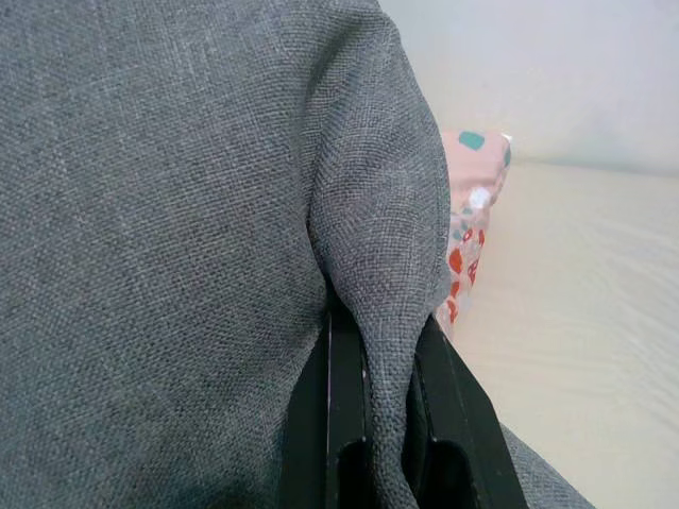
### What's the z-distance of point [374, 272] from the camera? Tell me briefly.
The picture puts point [374, 272] at a depth of 81 mm.

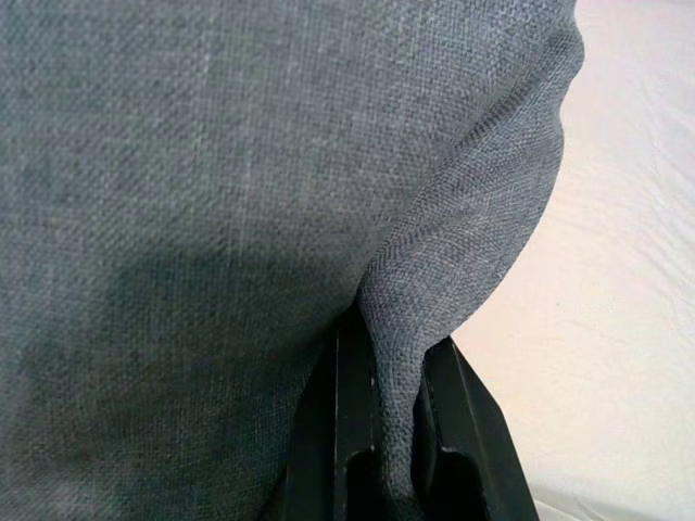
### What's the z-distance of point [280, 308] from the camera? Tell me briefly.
The picture puts point [280, 308] at a depth of 69 mm.

